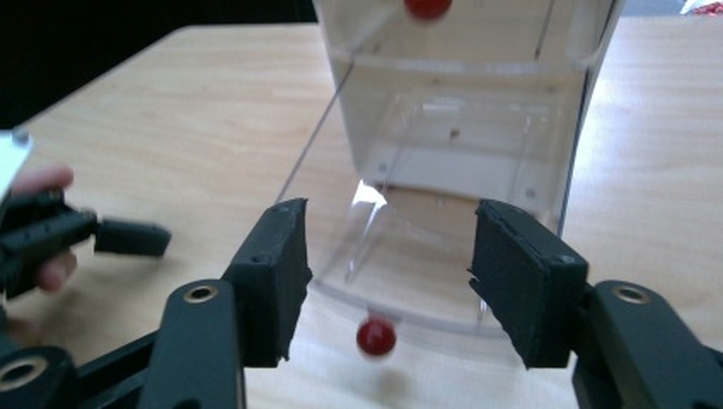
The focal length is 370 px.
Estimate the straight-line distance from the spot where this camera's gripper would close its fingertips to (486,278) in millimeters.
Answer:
33

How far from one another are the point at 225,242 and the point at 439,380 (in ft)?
0.54

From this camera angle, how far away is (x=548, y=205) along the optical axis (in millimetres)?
226

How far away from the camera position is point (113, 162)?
35.3 centimetres

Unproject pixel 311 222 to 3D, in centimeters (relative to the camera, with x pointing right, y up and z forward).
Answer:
(-3.4, -1.3, 25.4)

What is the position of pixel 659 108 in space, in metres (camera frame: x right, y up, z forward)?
(0.227, 0.073, 0.280)

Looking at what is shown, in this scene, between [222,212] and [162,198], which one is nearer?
[222,212]

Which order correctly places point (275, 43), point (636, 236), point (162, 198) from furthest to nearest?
point (275, 43) > point (162, 198) > point (636, 236)

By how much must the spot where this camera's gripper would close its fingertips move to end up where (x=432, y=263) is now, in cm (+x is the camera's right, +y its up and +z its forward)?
(3.3, -2.8, 10.4)

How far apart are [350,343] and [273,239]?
0.13 meters

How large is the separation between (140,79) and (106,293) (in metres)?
0.36

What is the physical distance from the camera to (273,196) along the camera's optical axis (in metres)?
0.28

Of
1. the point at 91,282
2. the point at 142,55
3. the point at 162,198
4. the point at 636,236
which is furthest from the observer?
the point at 142,55

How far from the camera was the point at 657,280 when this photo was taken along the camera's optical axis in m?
0.19

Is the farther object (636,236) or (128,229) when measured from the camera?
(128,229)

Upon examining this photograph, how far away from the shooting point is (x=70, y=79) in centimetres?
98.2

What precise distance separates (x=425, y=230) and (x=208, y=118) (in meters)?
0.27

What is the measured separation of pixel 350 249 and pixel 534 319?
0.540 feet

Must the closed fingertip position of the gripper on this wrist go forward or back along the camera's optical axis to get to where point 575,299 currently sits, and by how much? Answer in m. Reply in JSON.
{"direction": "back", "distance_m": 0.042}

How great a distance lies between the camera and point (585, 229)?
0.21 meters

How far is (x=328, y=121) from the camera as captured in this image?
340 mm

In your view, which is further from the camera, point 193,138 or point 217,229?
point 193,138

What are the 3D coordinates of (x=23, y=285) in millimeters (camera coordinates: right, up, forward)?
(-174, -42, 190)

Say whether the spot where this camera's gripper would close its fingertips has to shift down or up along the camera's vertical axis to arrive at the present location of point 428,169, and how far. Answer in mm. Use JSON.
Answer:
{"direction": "up", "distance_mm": 30}

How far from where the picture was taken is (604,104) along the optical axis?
293 millimetres

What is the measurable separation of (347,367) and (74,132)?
1.387 feet

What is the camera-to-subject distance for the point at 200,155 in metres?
0.34
